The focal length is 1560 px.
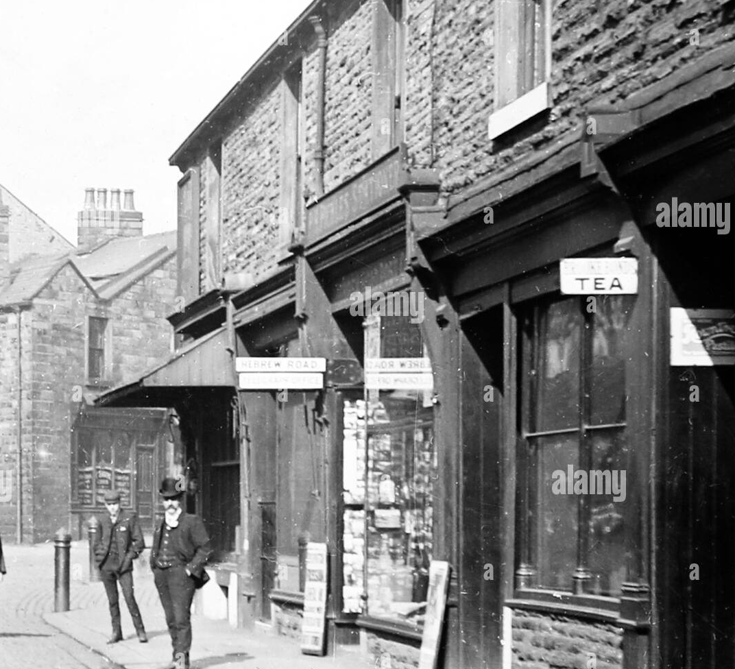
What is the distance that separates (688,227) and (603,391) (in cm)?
167

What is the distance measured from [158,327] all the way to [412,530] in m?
35.7

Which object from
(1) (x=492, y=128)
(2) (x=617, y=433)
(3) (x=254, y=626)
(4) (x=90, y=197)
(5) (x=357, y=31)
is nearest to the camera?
(2) (x=617, y=433)

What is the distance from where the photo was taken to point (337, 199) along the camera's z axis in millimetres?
15679

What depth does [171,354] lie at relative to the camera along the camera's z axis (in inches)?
865

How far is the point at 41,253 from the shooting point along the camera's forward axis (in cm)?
5330

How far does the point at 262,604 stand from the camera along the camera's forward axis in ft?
63.5

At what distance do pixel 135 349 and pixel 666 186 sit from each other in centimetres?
4061

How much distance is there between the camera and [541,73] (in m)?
11.7

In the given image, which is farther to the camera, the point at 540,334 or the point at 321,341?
the point at 321,341

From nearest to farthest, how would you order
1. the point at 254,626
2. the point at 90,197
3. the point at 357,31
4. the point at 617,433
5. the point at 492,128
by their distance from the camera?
the point at 617,433
the point at 492,128
the point at 357,31
the point at 254,626
the point at 90,197

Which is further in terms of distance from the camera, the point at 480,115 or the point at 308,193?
the point at 308,193

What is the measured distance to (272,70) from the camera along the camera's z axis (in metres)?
19.3

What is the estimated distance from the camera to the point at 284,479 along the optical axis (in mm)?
18354

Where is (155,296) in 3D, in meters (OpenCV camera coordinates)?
(-6.71, -1.20, 49.37)

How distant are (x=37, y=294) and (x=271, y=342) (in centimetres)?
2792

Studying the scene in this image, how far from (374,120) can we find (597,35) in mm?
5097

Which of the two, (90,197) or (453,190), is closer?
(453,190)

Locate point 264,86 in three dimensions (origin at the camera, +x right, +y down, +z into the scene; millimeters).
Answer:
(-1301, -3145, 19789)

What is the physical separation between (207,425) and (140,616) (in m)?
6.63

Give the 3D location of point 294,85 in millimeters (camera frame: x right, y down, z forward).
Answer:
(-880, -3003, 18784)

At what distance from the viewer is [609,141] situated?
9649 mm

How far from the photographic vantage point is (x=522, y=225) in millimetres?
11457
